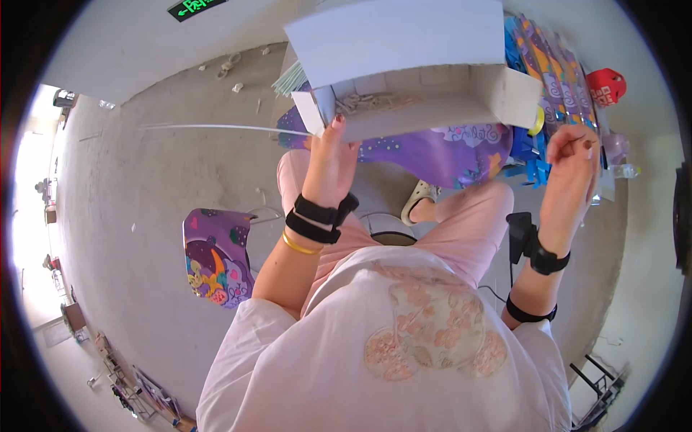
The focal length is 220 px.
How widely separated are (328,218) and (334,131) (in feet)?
0.400

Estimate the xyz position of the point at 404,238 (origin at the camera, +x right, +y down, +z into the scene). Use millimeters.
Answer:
(140, 57, 604)

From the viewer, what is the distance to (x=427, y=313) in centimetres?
19.3

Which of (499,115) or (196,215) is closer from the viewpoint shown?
(499,115)

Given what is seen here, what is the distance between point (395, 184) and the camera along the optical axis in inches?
40.60

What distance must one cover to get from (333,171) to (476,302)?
0.223 m

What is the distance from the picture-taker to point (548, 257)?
0.610ft

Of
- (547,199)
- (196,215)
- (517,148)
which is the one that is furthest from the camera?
(196,215)

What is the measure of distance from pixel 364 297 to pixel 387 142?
45.3 cm

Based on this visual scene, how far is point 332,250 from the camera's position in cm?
48.3

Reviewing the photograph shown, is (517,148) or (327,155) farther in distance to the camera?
(517,148)

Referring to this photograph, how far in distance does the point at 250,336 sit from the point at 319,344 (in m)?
0.100

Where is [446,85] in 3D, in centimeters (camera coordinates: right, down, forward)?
(13.3, -19.1, 25.7)

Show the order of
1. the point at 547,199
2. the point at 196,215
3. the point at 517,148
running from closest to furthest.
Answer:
the point at 547,199 → the point at 517,148 → the point at 196,215

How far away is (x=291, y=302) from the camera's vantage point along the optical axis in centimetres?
30.1

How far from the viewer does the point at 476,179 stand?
55.0 cm

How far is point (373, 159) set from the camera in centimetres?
55.9

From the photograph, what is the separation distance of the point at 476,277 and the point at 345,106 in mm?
477

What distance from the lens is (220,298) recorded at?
2.099ft

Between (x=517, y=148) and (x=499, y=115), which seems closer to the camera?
(x=499, y=115)

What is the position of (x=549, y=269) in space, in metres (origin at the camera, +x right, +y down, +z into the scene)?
(0.240, 0.063, 0.188)

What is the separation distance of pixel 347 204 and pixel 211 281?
24.44 inches

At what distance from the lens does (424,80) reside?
0.856 ft
